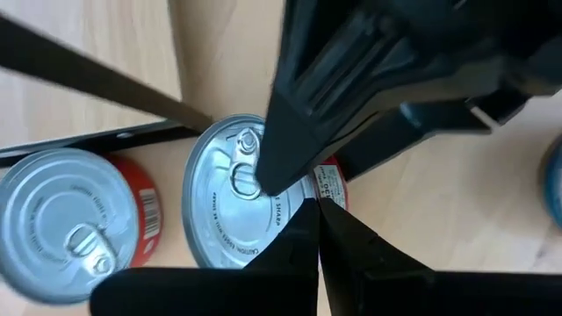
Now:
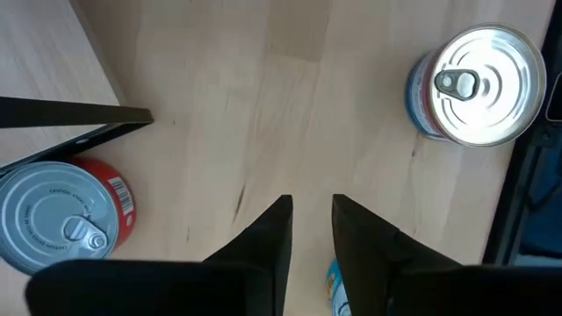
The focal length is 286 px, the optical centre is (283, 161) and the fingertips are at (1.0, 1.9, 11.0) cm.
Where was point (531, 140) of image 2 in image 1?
out of view
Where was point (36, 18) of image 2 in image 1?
out of view
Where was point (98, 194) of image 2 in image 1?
[123, 204]
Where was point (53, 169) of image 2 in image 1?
[84, 162]
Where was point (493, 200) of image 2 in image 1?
out of view
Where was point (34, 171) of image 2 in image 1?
[63, 159]
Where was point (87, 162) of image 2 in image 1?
[123, 163]
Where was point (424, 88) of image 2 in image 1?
out of view
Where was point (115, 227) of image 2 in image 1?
[129, 251]
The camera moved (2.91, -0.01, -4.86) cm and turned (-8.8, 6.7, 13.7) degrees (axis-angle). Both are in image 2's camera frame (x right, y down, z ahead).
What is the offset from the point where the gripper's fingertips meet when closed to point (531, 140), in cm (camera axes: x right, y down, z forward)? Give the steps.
Match in image 1: out of view, so can't triangulate
Depth ≈ 23.6 cm
Right of the camera ≈ 20.8 cm
Down from the camera ≈ -1.8 cm
Offset = (right, down, depth) - fingertips = (20.8, -1.8, 23.6) - (1.0, 1.9, 11.0) = (19.8, -3.7, 12.6) cm
Between the fingers? no
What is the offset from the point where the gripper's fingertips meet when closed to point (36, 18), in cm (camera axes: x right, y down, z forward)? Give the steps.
Match in image 1: out of view, so can't triangulate
Depth ≈ 16.4 cm
Right of the camera ≈ -14.3 cm
Down from the camera ≈ -8.3 cm
Offset = (right, down, depth) - fingertips = (-14.3, -8.3, 16.4) - (1.0, 1.9, 11.0) = (-15.3, -10.2, 5.4) cm
Between the fingers? no
